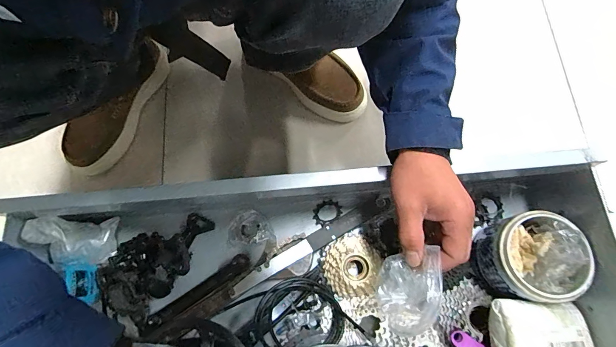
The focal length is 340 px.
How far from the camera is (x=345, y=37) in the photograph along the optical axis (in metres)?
0.269

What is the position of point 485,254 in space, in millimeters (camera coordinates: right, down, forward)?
(246, 112, 466)

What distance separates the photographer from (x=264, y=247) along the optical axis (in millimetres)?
532

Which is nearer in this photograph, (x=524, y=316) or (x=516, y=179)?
(x=524, y=316)

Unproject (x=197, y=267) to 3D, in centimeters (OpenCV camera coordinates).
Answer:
(-17.5, 14.9, 53.2)

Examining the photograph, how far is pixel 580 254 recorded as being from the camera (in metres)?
0.406

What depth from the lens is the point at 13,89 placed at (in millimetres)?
273

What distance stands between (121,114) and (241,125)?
209mm

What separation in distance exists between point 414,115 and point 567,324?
1.076 ft

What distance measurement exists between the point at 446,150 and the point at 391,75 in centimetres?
10.4

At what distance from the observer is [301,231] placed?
54.7 centimetres

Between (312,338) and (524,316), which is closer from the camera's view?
(524,316)

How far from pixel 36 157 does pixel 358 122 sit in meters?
0.603

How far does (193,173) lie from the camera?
61.3 centimetres

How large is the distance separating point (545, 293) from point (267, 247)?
14.64 inches

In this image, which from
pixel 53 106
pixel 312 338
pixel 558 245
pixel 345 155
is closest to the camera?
pixel 53 106

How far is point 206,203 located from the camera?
564 millimetres

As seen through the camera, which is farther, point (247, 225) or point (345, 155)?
point (345, 155)

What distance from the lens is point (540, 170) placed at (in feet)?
1.551

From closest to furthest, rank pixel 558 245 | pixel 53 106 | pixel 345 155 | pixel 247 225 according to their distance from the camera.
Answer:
pixel 53 106
pixel 558 245
pixel 247 225
pixel 345 155

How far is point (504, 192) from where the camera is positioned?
21.27 inches

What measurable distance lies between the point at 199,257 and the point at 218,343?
132 millimetres

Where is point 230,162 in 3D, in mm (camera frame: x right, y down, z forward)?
(-144, -21, 627)
